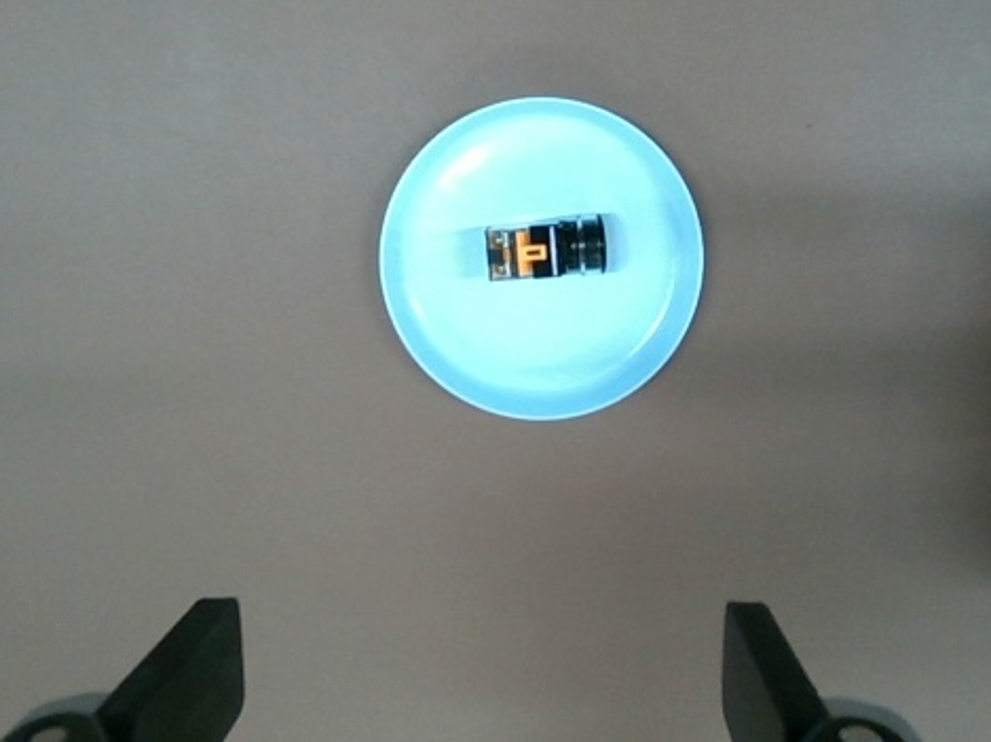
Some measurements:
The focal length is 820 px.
Input: Locate the orange switch and estimate the distance from the camera (inches).
Output: (544, 250), 17.7 inches
